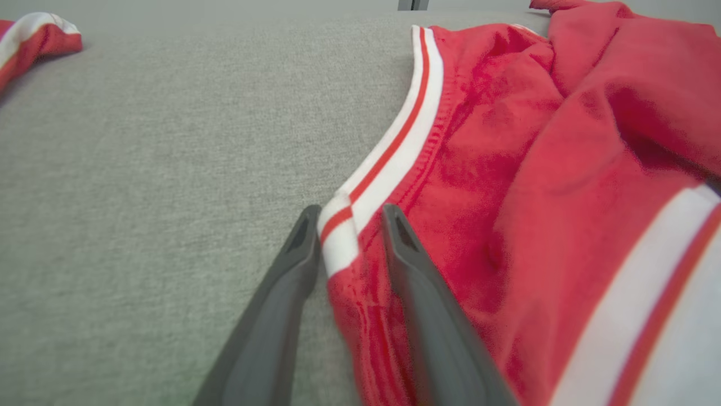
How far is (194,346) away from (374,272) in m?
0.058

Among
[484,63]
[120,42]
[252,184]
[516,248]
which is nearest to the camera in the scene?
[516,248]

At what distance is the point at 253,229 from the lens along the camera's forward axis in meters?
0.101

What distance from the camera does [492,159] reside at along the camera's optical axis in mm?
113

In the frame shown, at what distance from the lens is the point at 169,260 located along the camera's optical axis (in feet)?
0.306

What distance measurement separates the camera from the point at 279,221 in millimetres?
104

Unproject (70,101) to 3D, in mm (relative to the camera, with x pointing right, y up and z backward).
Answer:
(-168, 55, -151)

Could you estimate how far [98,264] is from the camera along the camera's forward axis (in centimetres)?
9.1

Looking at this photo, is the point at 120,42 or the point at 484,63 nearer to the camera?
the point at 484,63

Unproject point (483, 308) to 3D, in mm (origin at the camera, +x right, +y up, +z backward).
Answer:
(37, -33, -81)

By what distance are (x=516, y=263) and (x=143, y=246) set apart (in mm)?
125

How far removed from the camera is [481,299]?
3.29 inches

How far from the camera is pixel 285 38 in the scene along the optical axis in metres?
0.212

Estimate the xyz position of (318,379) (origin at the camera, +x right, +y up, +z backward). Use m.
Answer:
(-0.012, -0.051, -0.076)

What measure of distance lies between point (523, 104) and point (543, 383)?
4.45 inches

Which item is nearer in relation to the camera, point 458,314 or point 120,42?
point 458,314

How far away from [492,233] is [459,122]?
6.4 cm

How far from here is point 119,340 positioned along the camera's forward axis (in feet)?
0.257

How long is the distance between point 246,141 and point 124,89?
98 millimetres

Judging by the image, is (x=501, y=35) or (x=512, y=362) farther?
(x=501, y=35)

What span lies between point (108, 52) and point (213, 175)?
0.588ft

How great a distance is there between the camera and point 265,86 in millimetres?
160

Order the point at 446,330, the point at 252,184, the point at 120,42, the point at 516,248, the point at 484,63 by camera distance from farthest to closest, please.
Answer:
1. the point at 120,42
2. the point at 484,63
3. the point at 252,184
4. the point at 516,248
5. the point at 446,330
